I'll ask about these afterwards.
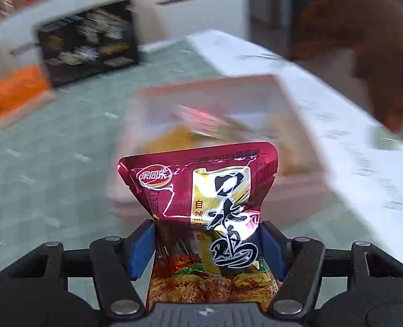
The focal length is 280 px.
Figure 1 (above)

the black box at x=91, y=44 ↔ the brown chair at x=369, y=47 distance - 79 centimetres
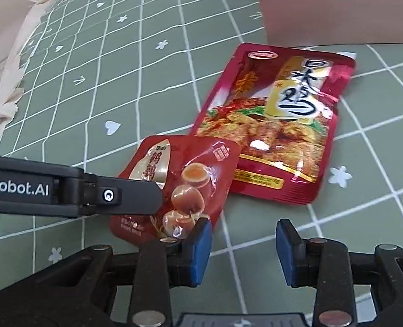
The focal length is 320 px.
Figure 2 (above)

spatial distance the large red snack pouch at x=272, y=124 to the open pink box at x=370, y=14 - 13 centimetres
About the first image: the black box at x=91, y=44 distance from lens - 53 centimetres
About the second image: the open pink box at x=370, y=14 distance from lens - 20 centimetres
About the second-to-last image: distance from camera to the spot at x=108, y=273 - 7 centimetres
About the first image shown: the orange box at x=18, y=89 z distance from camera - 47 centimetres
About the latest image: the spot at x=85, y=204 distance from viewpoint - 13 centimetres
